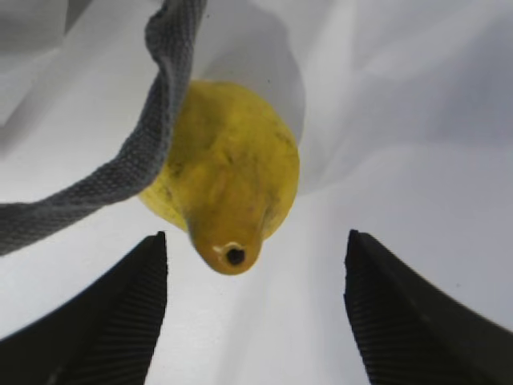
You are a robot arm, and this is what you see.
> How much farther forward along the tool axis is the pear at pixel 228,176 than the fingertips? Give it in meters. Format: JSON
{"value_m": 0.018}
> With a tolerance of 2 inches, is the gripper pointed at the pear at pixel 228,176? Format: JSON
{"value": true}
